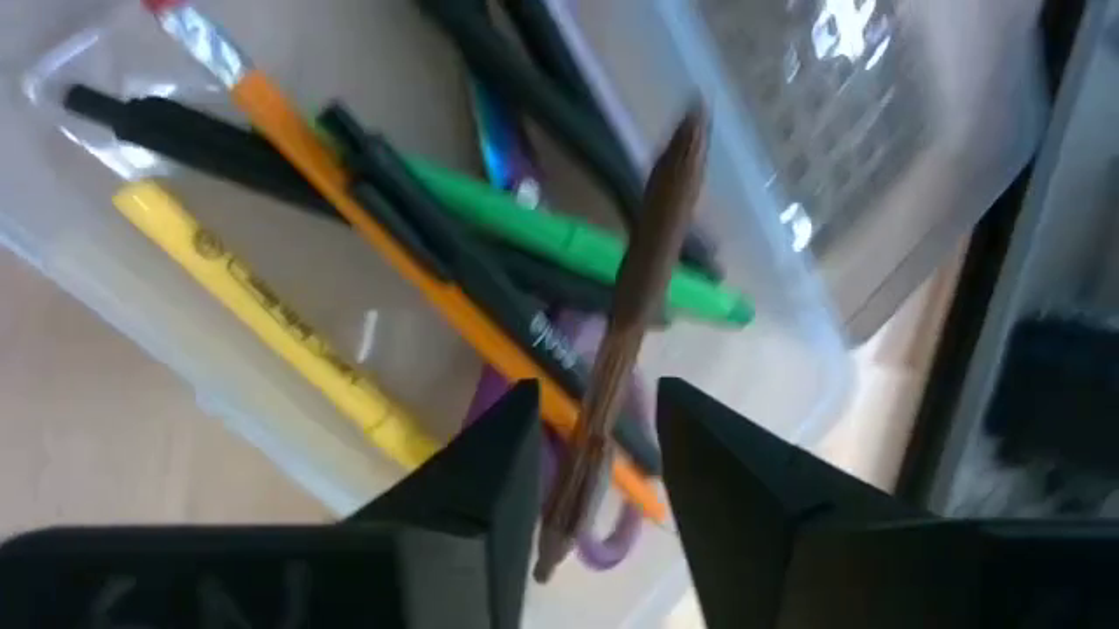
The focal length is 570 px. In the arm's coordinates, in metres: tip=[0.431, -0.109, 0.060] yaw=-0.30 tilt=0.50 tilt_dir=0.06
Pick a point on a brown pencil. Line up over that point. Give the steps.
Brown pencil: at (628, 299)
Where the gripper would land: (591, 400)
Error right in the image ≈ 0.005 m
Error up in the image ≈ 0.021 m
Image right, in the arm's axes = (cos(yaw), sin(yaw)) = (cos(-0.30), sin(-0.30)) = (0.955, -0.296)
Image up, in the arm's axes = (-sin(yaw), cos(yaw)) = (0.296, 0.955)
Move = error right × image right + error up × image up = 0.005 × (0.955, -0.296) + 0.021 × (0.296, 0.955) = (0.011, 0.019) m
New position = tip + move = (0.431, -0.109) + (0.011, 0.019) = (0.442, -0.090) m
Length of the move = √(0.011² + 0.019²) = 0.022 m
Lined up before the move (within 0.02 m)? 0.022 ≥ 0.02, so no
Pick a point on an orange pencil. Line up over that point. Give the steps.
Orange pencil: at (350, 193)
Where the gripper would land: (591, 400)
Error right in the image ≈ -0.038 m
Error up in the image ≈ 0.042 m
Image right, in the arm's axes = (cos(yaw), sin(yaw)) = (cos(-0.30), sin(-0.30)) = (0.955, -0.296)
Image up, in the arm's axes = (-sin(yaw), cos(yaw)) = (0.296, 0.955)
Move = error right × image right + error up × image up = -0.038 × (0.955, -0.296) + 0.042 × (0.296, 0.955) = (-0.024, 0.051) m
New position = tip + move = (0.431, -0.109) + (-0.024, 0.051) = (0.407, -0.058) m
Length of the move = √((-0.024)² + 0.051²) = 0.056 m
Lined up before the move (within 0.02 m)? 0.056 ≥ 0.02, so no
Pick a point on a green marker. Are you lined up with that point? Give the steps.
Green marker: at (577, 236)
Where the gripper would land: (591, 400)
Error right in the image ≈ 0.017 m, after correcting for the viewing angle (in raw pixels, the point is left of the landing spot)
Error up in the image ≈ 0.032 m
Image right, in the arm's axes = (cos(yaw), sin(yaw)) = (cos(-0.30), sin(-0.30)) = (0.955, -0.296)
Image up, in the arm's axes = (-sin(yaw), cos(yaw)) = (0.296, 0.955)
Move = error right × image right + error up × image up = 0.017 × (0.955, -0.296) + 0.032 × (0.296, 0.955) = (0.026, 0.026) m
New position = tip + move = (0.431, -0.109) + (0.026, 0.026) = (0.457, -0.083) m
Length of the move = √(0.026² + 0.026²) = 0.037 m
Lined up (within 0.02 m)? 0.037 ≥ 0.02, so no
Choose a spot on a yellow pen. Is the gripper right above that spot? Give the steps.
Yellow pen: at (257, 290)
Where the gripper would land: (591, 400)
Error right in the image ≈ -0.059 m
Error up in the image ≈ 0.019 m
Image right, in the arm's axes = (cos(yaw), sin(yaw)) = (cos(-0.30), sin(-0.30)) = (0.955, -0.296)
Image up, in the arm's axes = (-sin(yaw), cos(yaw)) = (0.296, 0.955)
Move = error right × image right + error up × image up = -0.059 × (0.955, -0.296) + 0.019 × (0.296, 0.955) = (-0.051, 0.036) m
New position = tip + move = (0.431, -0.109) + (-0.051, 0.036) = (0.380, -0.073) m
Length of the move = √((-0.051)² + 0.036²) = 0.062 m
Lined up (within 0.02 m)? 0.062 ≥ 0.02, so no
